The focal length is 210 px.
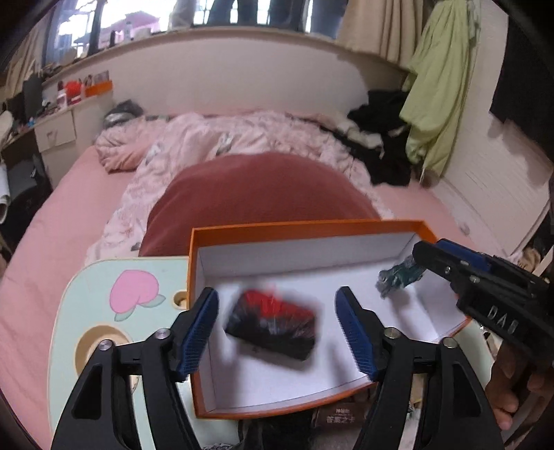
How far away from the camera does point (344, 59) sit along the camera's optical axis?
2.921 feet

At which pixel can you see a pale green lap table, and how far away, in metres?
[103,277], 0.174 metres

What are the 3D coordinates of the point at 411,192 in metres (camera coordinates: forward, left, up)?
(0.833, -0.623, 0.194)

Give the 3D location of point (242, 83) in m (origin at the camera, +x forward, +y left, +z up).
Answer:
(0.980, 0.196, 0.857)

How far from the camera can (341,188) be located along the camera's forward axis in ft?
0.94

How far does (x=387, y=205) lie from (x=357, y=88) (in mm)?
878

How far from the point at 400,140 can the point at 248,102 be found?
893 millimetres

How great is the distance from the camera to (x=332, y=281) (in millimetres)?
208

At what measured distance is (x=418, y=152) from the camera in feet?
2.70

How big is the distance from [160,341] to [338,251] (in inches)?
6.86

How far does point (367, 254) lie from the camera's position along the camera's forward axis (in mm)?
217

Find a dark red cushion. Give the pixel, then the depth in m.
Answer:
(256, 193), 0.242 m

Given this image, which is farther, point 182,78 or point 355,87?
point 355,87

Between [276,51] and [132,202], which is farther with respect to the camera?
[276,51]

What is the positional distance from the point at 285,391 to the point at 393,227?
0.18 metres

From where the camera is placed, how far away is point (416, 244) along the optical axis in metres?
0.15

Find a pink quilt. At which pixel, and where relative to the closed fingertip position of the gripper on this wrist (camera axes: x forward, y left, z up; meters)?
[221,138], offset (0.343, 0.135, 0.272)

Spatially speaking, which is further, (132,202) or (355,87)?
(355,87)

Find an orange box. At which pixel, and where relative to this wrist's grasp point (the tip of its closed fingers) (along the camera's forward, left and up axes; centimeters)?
[305,225], offset (4.1, -2.3, 4.2)

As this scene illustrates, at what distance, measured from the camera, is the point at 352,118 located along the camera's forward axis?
110.5 centimetres

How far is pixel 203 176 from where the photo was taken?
256mm
